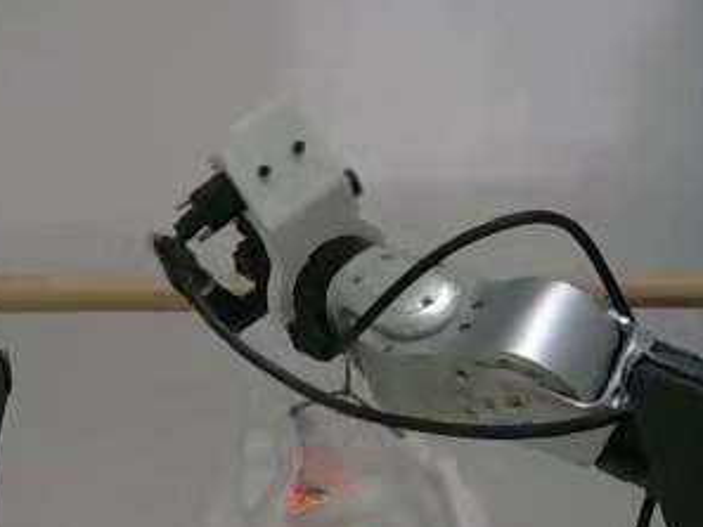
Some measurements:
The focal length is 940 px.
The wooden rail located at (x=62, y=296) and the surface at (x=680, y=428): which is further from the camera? wooden rail located at (x=62, y=296)
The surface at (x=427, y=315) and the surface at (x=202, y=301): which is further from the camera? surface at (x=202, y=301)
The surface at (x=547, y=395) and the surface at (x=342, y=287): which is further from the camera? surface at (x=342, y=287)
